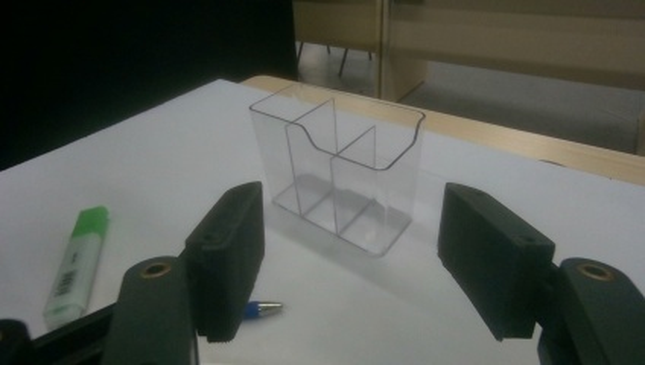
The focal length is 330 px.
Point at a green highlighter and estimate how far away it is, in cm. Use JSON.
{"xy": [78, 263], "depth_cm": 26.1}
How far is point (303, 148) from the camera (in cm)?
24.6
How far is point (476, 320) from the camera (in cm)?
21.7
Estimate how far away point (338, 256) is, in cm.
26.8
